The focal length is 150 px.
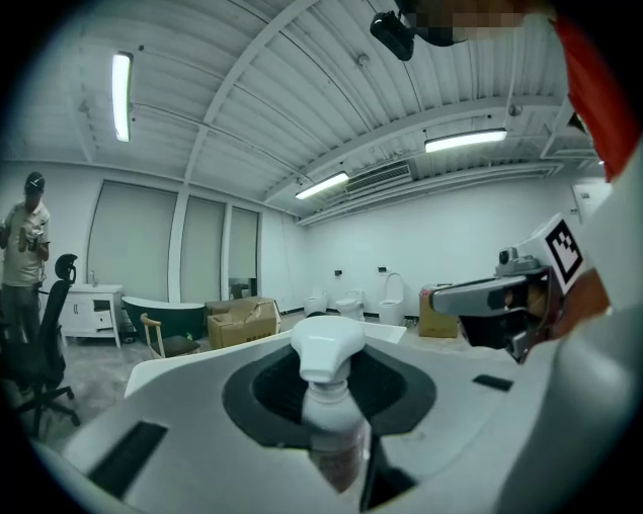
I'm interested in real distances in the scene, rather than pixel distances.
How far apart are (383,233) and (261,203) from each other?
2.834 m

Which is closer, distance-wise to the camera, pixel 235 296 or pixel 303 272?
pixel 235 296

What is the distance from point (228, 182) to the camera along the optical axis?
107.14 inches

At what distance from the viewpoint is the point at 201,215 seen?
2556 millimetres

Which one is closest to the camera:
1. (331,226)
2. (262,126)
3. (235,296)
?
(262,126)

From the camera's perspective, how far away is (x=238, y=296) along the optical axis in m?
3.061

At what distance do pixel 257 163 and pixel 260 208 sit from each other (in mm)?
1363

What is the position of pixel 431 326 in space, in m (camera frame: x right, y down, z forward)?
(1.595, 1.007, 1.811)

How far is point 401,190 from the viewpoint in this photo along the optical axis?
2576 mm

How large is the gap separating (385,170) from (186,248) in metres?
3.849

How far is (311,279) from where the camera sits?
433.6 cm

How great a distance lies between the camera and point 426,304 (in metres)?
1.897

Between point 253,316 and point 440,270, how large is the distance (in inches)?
124.68

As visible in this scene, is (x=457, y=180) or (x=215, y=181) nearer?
(x=457, y=180)

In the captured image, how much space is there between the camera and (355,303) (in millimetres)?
2987

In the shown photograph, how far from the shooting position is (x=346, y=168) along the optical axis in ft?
8.358

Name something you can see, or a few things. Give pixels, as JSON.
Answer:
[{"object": "small bottle", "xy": [329, 404]}]

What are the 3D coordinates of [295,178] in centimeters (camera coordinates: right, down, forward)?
(-48.8, -145.1, 262.3)
